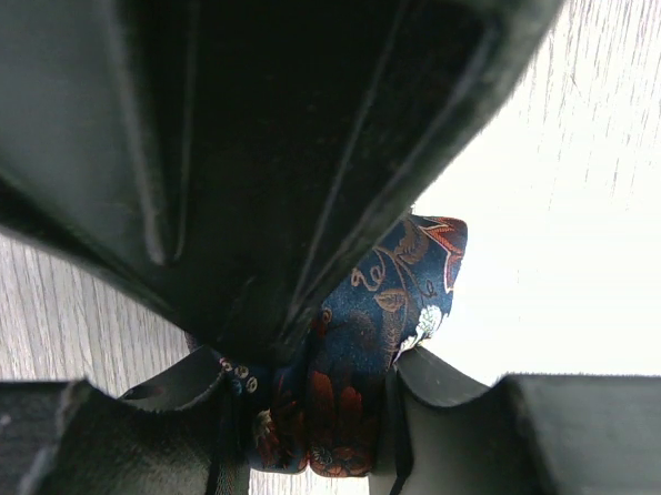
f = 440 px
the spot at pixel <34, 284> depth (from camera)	0.14 m
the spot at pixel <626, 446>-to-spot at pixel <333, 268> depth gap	0.04 m
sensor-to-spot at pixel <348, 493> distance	0.07 m
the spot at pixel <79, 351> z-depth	0.15 m
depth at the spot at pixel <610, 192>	0.16 m
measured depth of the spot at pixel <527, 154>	0.15 m
